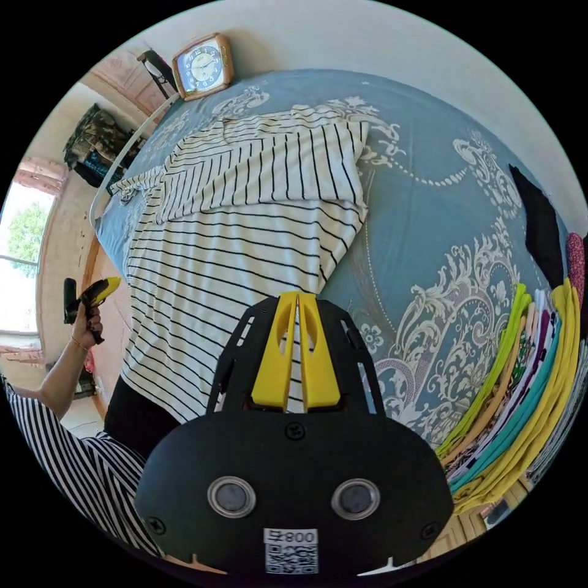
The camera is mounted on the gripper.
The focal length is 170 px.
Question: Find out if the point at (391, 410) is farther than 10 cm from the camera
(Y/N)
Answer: Y

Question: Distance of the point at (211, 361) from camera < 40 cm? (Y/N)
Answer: Y

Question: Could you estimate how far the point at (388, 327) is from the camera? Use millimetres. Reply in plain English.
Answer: The depth of the point at (388, 327) is 246 mm.

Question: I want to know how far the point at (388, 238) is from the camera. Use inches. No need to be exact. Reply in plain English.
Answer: The z-distance from the camera to the point at (388, 238) is 10 in.

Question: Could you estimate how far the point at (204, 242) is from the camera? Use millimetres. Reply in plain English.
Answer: Seen from the camera, the point at (204, 242) lies at a depth of 324 mm.

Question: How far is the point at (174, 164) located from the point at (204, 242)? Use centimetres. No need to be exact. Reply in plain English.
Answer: The point at (204, 242) lies at a distance from the point at (174, 164) of about 37 cm.

